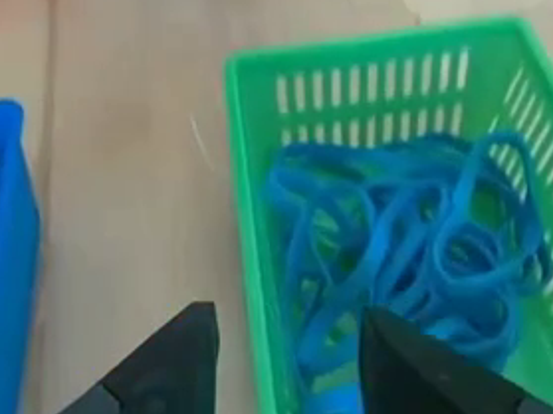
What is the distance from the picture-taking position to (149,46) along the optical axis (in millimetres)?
336

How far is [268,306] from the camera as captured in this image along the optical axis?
0.605ft

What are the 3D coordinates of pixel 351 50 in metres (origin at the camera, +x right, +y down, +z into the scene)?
(0.027, -0.058, 0.241)

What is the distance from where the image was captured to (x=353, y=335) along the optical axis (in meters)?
0.208

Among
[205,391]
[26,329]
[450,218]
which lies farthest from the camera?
[26,329]

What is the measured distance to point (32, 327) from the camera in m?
0.240

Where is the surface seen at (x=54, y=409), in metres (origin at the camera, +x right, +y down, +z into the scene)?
(-0.079, 0.071, 0.220)

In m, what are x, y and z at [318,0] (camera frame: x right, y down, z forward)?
(0.022, -0.111, 0.348)

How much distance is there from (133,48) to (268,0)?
0.257 ft

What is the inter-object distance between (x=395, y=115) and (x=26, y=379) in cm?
17.5

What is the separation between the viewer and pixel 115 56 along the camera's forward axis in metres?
0.333

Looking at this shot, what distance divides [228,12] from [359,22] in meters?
0.071

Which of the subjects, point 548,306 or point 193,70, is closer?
point 548,306

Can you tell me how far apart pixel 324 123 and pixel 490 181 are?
6.8cm

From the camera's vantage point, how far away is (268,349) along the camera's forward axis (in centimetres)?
16.9

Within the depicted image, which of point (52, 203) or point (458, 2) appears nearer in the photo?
point (52, 203)

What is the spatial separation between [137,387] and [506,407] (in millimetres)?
41

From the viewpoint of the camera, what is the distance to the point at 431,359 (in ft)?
0.275

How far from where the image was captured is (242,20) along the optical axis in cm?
34.4

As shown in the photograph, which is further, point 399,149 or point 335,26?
point 335,26

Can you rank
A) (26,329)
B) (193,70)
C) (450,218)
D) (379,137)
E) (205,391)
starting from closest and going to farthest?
(205,391)
(450,218)
(26,329)
(379,137)
(193,70)

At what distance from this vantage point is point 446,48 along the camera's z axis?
0.805ft

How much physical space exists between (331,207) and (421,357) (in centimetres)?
13.9
